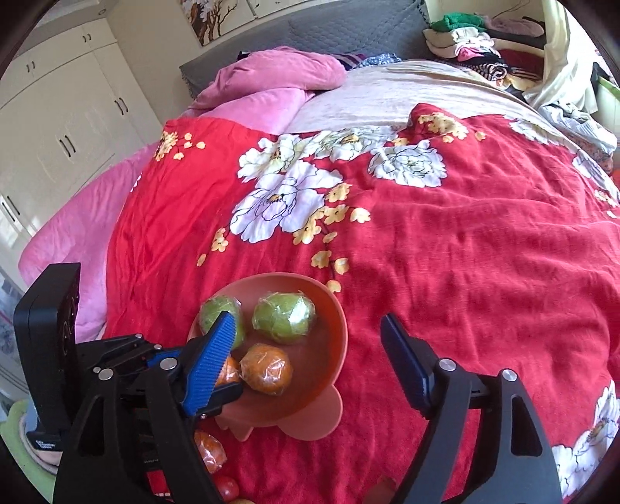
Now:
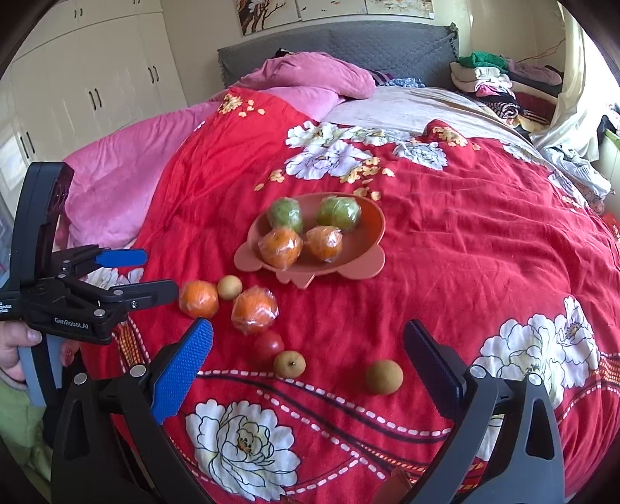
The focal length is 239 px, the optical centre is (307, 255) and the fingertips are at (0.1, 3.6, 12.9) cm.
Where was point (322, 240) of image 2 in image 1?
[256, 379]
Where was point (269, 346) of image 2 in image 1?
[222, 492]
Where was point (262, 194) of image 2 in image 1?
[202, 275]
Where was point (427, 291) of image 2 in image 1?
[402, 452]
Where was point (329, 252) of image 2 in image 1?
[271, 390]
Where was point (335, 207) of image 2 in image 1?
[272, 321]
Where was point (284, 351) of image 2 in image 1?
[237, 498]
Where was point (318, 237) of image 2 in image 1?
[251, 374]
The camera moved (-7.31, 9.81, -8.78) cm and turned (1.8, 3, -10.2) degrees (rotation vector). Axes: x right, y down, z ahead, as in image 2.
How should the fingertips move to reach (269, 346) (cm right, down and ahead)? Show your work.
Match in image 1: (222, 492)
Lens distortion: too large to triangulate
Depth ≈ 17.9 cm
Right of the camera ≈ -3.0 cm
Down from the camera ≈ 7.3 cm
Offset = (right, down, depth) − fingertips = (-3.0, 7.3, 17.9) − (0.1, 3.6, 12.9) = (-3.1, 3.7, 5.0) cm
Between the fingers? no
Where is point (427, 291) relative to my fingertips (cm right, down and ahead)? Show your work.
Match in image 1: (402, 452)
Lens distortion: too large to triangulate
Depth ≈ 18.5 cm
Right of the camera ≈ 10.4 cm
Down from the camera ≈ 3.1 cm
Offset = (right, down, depth) − fingertips = (10.4, 3.1, 18.5) − (0.1, 3.6, 12.9) = (10.3, -0.5, 5.6) cm
Between the fingers? no
